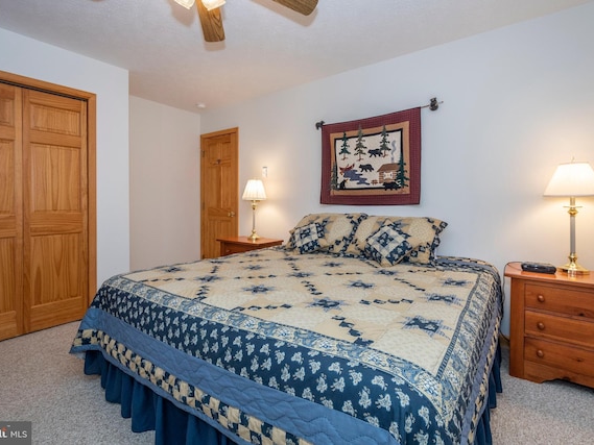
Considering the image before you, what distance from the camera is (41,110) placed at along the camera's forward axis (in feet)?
9.05

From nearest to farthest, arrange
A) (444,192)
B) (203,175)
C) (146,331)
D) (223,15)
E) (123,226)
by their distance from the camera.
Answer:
1. (146,331)
2. (223,15)
3. (444,192)
4. (123,226)
5. (203,175)

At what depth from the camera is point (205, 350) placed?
1.22 meters

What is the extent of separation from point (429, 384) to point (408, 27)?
8.47ft

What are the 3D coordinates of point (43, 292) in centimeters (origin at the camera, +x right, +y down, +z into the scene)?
(-228, 63, 280)

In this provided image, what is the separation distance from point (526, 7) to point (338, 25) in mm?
1297

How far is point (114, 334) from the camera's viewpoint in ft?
5.51

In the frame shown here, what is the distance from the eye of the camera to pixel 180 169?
461 cm

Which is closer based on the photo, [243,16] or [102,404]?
[102,404]

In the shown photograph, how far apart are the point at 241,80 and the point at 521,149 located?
9.10 ft

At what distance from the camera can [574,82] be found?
222cm

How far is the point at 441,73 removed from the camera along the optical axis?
2.73m

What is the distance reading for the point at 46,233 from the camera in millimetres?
2813

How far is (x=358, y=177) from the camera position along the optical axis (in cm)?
316

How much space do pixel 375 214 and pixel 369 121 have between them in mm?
907

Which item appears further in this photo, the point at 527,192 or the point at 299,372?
the point at 527,192

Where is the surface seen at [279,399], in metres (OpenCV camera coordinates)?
(-0.06, 0.56, 0.99)

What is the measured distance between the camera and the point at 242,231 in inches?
169

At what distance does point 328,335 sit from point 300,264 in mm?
1254

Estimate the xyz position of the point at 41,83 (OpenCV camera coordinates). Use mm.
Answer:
(-2223, -1206, 2706)

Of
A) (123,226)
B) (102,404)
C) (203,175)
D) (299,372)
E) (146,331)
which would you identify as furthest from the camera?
(203,175)

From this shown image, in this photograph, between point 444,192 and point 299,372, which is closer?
point 299,372

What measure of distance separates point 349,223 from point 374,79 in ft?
4.80
